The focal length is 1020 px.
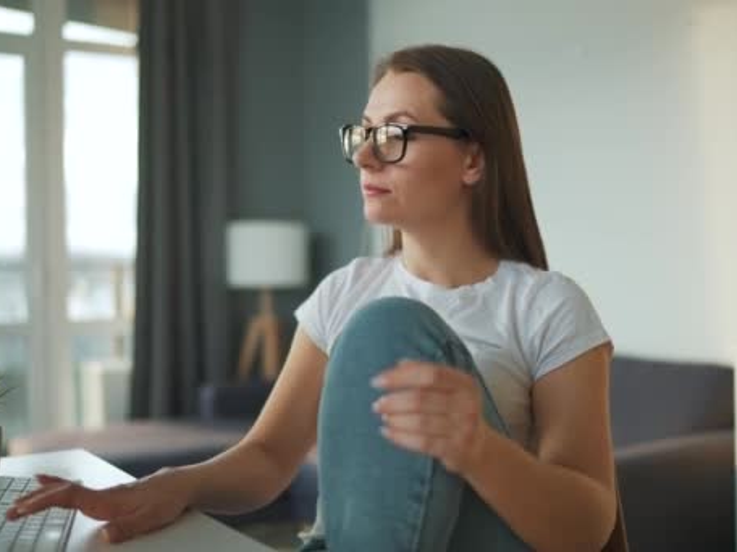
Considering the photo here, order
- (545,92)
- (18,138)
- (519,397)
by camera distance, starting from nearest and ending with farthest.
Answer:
(519,397), (545,92), (18,138)

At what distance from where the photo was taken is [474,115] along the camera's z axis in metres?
1.42

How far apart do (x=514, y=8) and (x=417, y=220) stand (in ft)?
9.63

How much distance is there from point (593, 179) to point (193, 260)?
229cm

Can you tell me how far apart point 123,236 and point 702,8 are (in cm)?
310

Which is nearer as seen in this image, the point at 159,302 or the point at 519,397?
the point at 519,397

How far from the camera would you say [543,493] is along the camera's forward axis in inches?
44.8

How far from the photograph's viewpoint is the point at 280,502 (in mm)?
3761

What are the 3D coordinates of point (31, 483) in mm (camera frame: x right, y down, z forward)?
(-441, 272, 1343)

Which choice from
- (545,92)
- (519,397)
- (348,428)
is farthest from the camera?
(545,92)

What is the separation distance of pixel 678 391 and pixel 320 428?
2.25 meters

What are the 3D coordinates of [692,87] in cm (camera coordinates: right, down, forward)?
(107, -62, 334)

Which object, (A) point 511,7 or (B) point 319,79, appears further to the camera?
(B) point 319,79

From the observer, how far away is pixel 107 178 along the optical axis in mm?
5172

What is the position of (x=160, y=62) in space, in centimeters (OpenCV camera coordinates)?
(-105, -108, 515)

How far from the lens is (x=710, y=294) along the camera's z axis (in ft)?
10.8

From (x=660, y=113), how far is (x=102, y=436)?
97.3 inches

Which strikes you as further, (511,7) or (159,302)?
(159,302)

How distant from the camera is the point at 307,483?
11.3ft

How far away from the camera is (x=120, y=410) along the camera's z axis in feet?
17.1

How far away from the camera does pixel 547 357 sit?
4.36 ft

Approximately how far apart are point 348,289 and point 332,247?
3913 millimetres

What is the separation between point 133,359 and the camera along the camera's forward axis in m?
5.07
